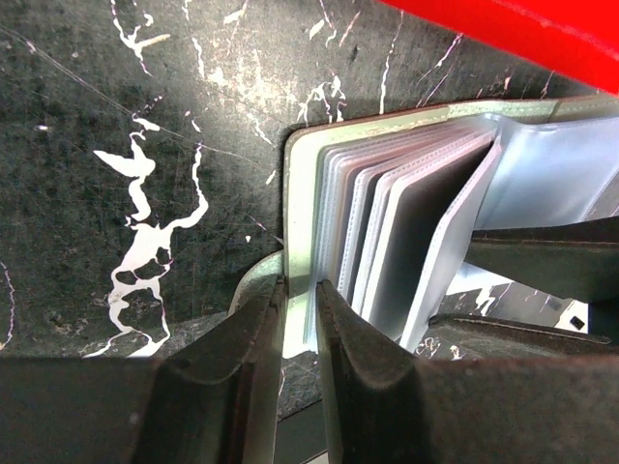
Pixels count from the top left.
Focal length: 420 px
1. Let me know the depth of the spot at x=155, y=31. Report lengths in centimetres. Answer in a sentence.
The spot at x=155, y=31 has a depth from the camera of 8.6 centimetres.
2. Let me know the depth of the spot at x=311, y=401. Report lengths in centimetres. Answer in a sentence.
The spot at x=311, y=401 has a depth from the camera of 22.2 centimetres.
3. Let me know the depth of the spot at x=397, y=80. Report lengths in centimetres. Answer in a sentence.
The spot at x=397, y=80 has a depth from the camera of 12.3 centimetres.
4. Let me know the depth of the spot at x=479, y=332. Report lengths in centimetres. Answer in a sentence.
The spot at x=479, y=332 has a depth from the camera of 16.7 centimetres.
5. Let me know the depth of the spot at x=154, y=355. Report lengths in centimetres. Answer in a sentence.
The spot at x=154, y=355 has a depth from the camera of 14.3 centimetres.
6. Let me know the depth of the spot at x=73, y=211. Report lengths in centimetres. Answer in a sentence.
The spot at x=73, y=211 has a depth from the camera of 10.0 centimetres.
